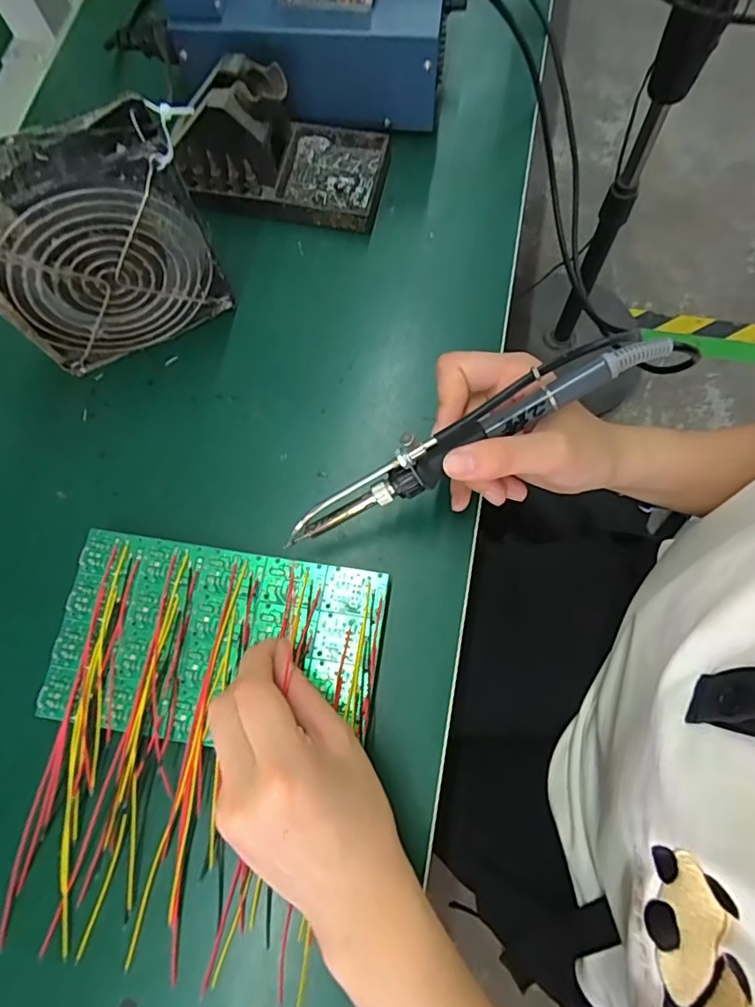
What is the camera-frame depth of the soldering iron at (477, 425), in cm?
26.3
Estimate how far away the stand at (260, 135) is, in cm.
36.0
